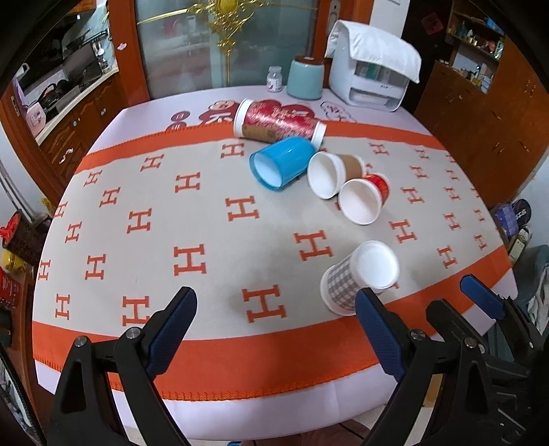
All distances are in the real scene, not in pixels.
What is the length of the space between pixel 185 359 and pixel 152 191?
0.29 m

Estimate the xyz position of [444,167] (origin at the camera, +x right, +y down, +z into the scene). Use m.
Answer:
(0.518, -0.197, 0.461)

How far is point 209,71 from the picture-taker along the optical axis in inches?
22.74

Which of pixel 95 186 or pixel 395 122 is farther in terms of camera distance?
pixel 395 122

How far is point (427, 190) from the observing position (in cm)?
39.1

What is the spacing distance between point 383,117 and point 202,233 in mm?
678

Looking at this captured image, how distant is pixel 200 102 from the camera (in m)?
0.54

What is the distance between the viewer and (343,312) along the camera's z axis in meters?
0.25

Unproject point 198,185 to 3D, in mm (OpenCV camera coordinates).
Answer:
(-131, -83, 347)

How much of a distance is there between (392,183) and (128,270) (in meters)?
0.51

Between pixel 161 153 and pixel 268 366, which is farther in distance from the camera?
pixel 161 153

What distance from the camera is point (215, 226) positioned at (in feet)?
1.00

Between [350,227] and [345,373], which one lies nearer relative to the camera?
[345,373]

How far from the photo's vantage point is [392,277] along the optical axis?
0.619 ft

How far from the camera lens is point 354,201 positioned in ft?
1.02

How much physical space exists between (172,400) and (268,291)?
0.639 feet

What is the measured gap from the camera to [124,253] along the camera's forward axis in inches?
10.62

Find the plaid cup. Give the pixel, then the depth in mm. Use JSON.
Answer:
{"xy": [357, 278], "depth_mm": 191}
